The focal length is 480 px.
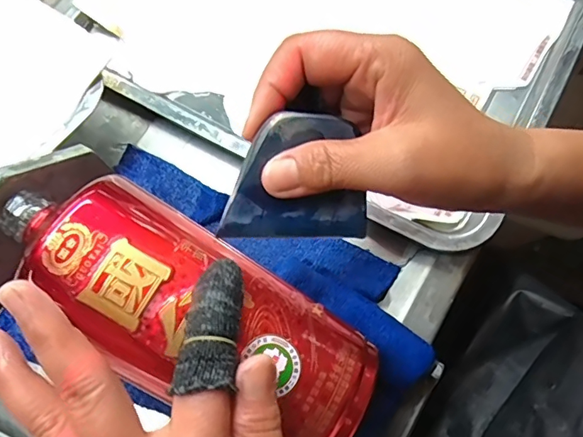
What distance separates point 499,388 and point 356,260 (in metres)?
0.136

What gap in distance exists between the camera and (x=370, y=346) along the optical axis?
0.256 metres

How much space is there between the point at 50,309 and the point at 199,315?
5.5cm

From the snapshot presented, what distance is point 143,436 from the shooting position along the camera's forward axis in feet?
0.601

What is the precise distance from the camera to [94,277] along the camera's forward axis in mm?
205

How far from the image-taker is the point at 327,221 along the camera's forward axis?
235 millimetres

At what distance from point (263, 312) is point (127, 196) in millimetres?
92

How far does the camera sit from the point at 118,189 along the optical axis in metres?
0.244

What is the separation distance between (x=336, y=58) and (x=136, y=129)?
0.786 ft

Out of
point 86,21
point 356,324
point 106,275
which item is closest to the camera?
point 106,275

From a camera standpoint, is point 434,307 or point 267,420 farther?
point 434,307

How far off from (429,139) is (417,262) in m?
0.156

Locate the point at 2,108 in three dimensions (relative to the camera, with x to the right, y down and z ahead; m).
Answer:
(-0.211, -0.080, 0.350)

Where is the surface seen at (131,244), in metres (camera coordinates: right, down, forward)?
(-0.070, 0.012, 0.211)

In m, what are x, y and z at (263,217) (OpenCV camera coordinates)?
(-0.013, -0.001, 0.220)

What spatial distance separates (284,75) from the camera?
7.96 inches

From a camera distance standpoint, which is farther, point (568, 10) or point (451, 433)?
point (568, 10)

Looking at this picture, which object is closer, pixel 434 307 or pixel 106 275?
pixel 106 275

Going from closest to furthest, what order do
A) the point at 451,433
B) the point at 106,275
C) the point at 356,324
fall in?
the point at 106,275, the point at 356,324, the point at 451,433

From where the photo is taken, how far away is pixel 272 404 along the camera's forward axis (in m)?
0.192

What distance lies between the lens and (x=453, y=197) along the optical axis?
0.208 metres

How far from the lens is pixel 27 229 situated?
23.8cm

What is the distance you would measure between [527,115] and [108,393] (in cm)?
33.3
